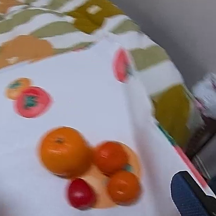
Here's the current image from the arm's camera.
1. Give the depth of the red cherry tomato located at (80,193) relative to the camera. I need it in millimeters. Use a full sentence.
From the viewpoint of this photo, the red cherry tomato located at (80,193) is 213 mm away.
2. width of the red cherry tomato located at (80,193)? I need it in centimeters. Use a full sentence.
Measured across, the red cherry tomato located at (80,193) comes to 3.1 cm.
